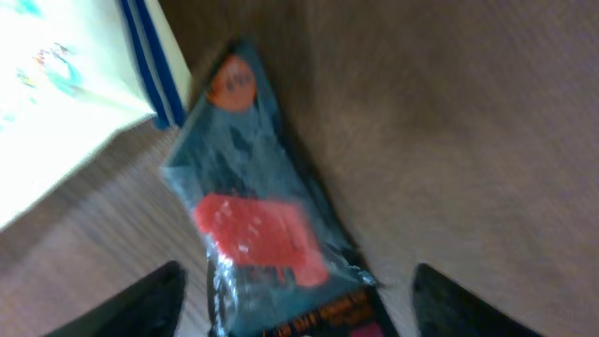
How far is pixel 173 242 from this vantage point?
0.145 m

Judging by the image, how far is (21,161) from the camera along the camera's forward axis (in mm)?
129

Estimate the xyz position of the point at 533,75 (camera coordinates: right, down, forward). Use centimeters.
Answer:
(9.6, -3.8, 12.3)

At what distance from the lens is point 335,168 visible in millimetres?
134

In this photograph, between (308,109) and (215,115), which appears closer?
(215,115)

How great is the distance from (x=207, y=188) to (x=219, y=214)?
1.0 centimetres

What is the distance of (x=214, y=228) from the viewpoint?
4.25 inches

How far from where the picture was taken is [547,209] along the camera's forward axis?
0.129m

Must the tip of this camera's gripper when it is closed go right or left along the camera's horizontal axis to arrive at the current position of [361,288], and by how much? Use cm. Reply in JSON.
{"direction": "right", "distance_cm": 3.0}

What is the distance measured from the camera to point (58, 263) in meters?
0.151

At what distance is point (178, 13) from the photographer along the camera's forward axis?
0.427 ft

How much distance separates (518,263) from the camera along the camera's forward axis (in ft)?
0.436

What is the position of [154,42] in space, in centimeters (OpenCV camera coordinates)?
(-4.5, -3.9, 9.5)

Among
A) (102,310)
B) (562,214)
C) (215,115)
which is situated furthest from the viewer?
(562,214)

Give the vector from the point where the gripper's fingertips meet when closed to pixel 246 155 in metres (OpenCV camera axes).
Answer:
(-0.018, -0.039, 0.016)

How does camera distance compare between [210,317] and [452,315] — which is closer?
[452,315]

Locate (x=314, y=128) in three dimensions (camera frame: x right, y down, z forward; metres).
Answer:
(0.008, -0.017, 0.132)

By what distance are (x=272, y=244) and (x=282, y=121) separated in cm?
5.3

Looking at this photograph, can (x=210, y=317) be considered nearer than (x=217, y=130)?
No

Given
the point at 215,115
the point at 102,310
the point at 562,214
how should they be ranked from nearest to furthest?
the point at 102,310
the point at 215,115
the point at 562,214

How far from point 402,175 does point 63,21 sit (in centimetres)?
13.2

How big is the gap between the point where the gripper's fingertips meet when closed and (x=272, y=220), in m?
0.026

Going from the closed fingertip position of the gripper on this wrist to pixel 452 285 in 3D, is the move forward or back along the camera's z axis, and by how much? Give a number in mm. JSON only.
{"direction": "back", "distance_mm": 19}

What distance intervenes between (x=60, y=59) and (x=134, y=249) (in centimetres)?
9.2

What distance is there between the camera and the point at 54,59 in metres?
0.093

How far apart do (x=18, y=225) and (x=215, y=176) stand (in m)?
0.121

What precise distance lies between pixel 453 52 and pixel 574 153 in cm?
6.6
